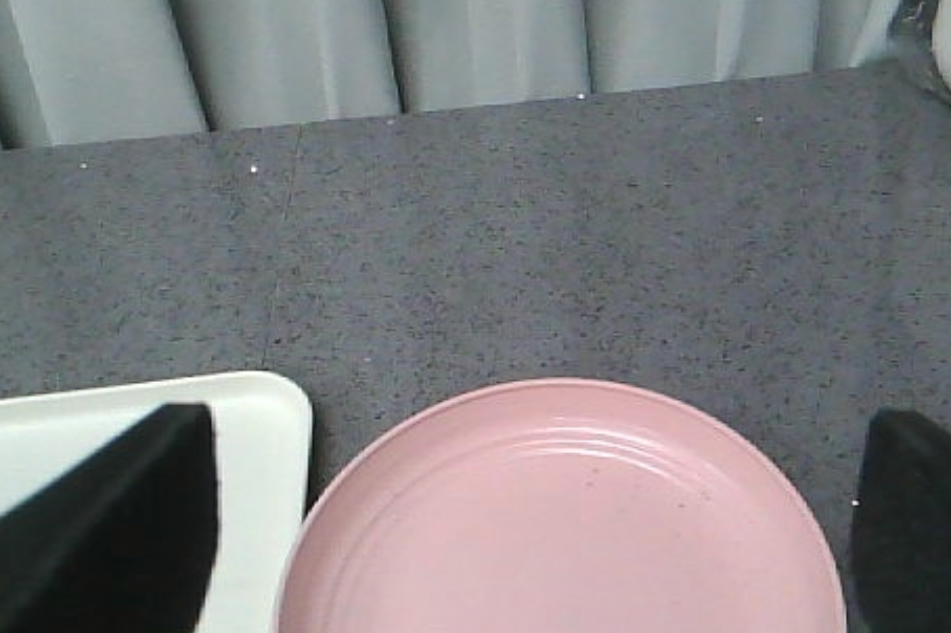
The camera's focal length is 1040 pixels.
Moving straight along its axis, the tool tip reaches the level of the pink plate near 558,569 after 224 mm.
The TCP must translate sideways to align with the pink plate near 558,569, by 8 mm to the right.
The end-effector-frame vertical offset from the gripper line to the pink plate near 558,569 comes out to 196 mm down.
